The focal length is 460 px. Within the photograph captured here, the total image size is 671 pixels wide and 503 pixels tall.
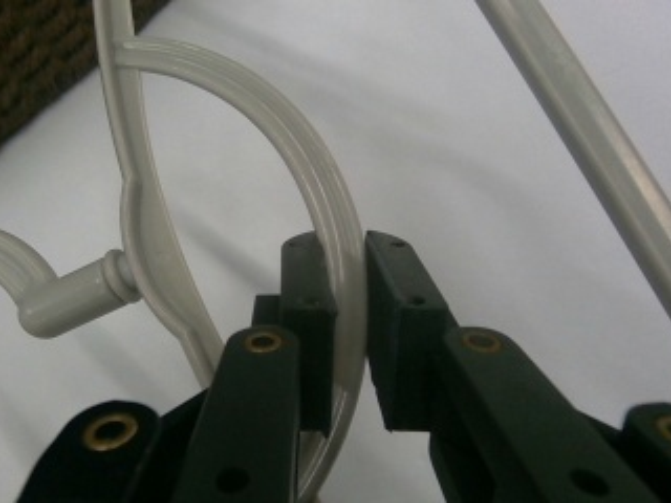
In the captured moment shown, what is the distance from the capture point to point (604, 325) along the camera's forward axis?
6.78 inches

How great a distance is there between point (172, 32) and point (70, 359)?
0.653 ft

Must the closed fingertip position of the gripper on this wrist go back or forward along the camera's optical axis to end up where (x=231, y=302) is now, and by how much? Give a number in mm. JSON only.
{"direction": "forward", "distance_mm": 87}

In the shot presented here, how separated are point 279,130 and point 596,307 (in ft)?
0.46

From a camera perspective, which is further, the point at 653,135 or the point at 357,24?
the point at 357,24

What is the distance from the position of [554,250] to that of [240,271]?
0.13 metres

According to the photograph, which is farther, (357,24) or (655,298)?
(357,24)

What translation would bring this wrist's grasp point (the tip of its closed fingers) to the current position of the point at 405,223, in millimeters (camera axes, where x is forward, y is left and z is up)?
(87, -30, 19)

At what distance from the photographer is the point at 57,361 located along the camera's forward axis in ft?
0.67

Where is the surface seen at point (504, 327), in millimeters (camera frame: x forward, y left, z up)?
(177, -63, -29)

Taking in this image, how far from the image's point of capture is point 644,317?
0.562ft

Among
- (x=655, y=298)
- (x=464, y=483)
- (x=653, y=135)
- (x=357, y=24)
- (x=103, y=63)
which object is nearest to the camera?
(x=464, y=483)

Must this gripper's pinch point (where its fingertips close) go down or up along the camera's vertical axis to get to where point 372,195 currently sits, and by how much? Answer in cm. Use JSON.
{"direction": "up", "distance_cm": 3.1}

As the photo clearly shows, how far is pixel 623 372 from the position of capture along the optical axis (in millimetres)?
166

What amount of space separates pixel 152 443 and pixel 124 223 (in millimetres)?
52

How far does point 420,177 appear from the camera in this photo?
0.21 m

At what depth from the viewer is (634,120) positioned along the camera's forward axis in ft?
0.66

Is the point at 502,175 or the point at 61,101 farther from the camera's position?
the point at 61,101

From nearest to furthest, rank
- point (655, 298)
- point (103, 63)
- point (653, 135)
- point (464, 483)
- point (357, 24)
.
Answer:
point (464, 483) < point (103, 63) < point (655, 298) < point (653, 135) < point (357, 24)

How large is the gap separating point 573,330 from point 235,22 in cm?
23.9

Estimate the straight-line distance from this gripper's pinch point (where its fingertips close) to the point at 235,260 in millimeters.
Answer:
104

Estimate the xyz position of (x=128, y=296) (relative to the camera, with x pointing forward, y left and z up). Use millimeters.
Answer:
(92, 43, -9)

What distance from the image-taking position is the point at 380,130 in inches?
8.65

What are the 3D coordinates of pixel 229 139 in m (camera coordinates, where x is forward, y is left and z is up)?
(0.233, 0.055, 0.058)

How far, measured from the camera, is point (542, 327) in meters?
0.17

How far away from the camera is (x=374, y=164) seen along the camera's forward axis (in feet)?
0.70

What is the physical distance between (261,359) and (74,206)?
21.7cm
